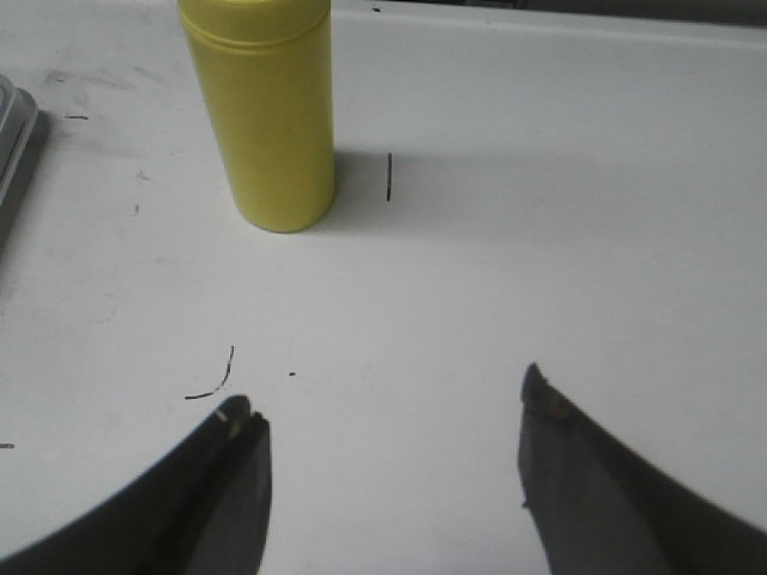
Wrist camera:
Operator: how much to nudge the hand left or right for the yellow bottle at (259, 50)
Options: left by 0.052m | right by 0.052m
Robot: left by 0.052m
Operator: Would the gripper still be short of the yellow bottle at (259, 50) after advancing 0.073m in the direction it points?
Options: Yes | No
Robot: Yes
